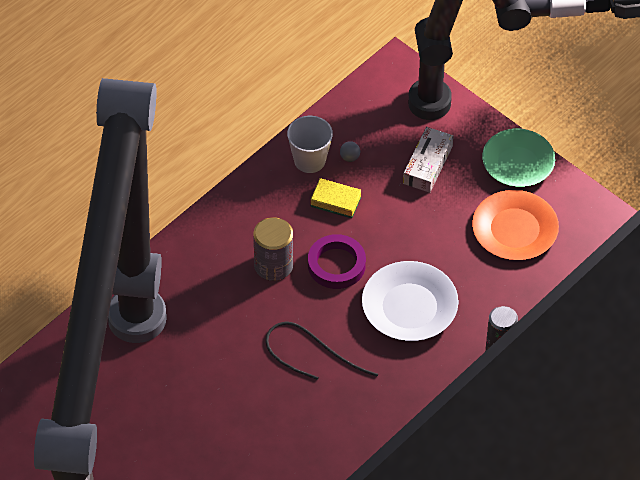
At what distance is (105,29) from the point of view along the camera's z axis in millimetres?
6509

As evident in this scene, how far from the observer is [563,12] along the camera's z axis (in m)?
5.219

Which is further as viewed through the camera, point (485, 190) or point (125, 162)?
point (485, 190)

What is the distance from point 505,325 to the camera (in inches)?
196.07

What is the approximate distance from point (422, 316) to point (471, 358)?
127 millimetres

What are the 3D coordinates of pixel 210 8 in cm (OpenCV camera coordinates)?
(-26.1, -55.1, 654.9)

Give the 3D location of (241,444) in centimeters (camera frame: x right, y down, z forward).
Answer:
(-14.2, 37.1, 498.6)

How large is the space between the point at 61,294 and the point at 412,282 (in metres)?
1.151

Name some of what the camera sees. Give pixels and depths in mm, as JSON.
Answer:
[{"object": "cup", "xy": [310, 142], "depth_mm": 5364}]

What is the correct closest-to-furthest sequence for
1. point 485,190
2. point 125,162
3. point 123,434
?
point 125,162, point 123,434, point 485,190

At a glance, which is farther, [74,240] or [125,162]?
[74,240]

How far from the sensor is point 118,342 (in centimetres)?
511.3

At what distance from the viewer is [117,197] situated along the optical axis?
15.168 feet

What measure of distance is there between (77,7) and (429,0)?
839 millimetres

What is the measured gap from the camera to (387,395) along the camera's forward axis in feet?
16.567

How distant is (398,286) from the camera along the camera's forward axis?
17.014ft

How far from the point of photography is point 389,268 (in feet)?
17.027

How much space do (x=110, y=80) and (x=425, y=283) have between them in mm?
827
